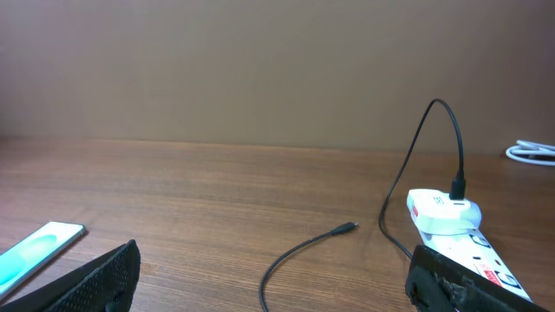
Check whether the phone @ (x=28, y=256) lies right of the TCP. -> No.
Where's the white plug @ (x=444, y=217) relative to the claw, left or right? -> right
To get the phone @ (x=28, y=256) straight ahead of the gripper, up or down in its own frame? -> down
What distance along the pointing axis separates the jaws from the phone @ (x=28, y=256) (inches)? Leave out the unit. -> 7.6
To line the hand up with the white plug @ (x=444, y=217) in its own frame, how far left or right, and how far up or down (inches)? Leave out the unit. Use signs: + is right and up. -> 7.5, -4.8
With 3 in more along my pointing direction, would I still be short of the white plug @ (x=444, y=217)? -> Yes.
